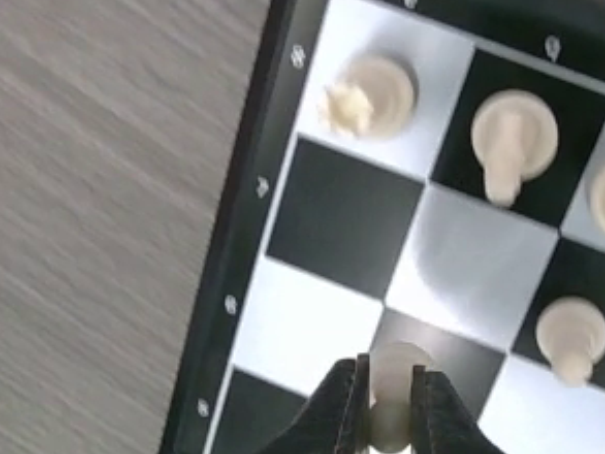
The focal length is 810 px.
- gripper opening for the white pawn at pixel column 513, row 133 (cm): 1.7
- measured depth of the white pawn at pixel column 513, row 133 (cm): 14.8
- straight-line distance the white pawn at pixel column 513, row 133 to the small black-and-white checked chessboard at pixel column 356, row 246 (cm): 5.5
